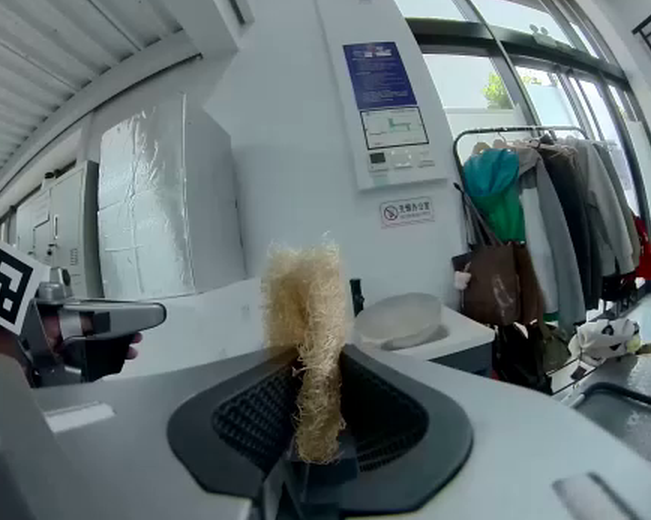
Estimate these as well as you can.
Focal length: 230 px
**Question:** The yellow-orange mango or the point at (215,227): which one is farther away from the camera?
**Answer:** No yellow-orange mango in view, so I can't say.

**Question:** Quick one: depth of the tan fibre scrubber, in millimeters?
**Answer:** approximately 100 mm

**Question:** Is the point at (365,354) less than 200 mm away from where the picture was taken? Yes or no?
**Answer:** yes

